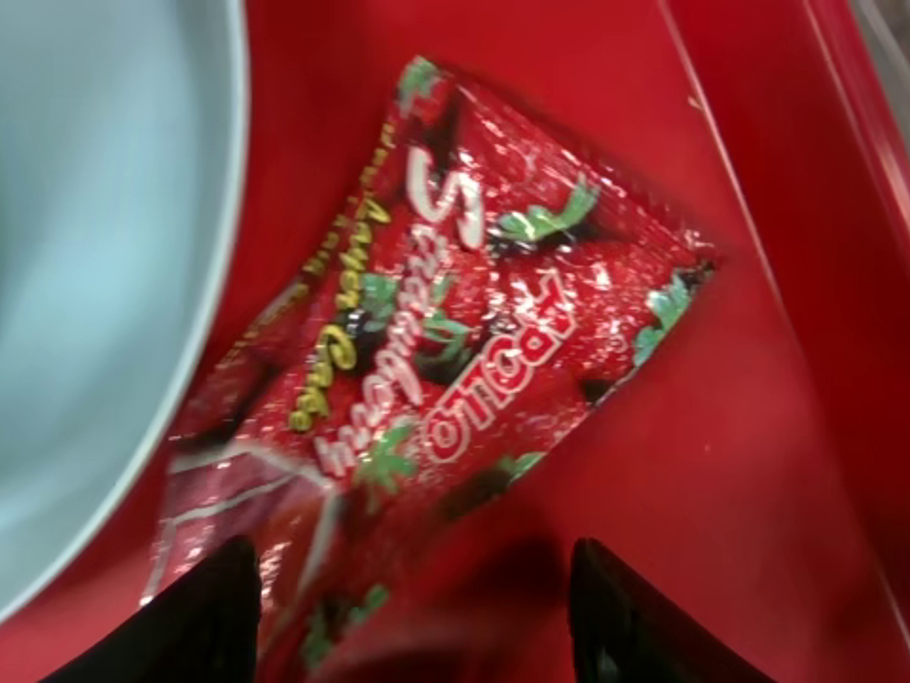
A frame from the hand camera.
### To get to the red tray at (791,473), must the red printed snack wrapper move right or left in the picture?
right

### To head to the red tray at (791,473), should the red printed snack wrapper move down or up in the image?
down

